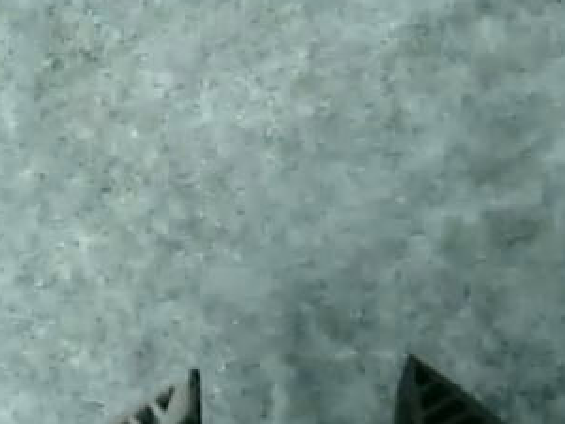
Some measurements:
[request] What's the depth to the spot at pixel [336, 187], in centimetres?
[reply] 15.8 centimetres.
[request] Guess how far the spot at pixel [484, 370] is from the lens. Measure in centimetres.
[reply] 14.2 centimetres.
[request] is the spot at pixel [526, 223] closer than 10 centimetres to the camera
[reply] No.
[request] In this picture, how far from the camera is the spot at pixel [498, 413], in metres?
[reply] 0.140 metres.
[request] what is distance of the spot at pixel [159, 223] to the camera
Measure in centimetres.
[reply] 16.6 centimetres.
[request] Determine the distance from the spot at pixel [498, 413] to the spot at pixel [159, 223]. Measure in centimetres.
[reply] 7.3 centimetres.
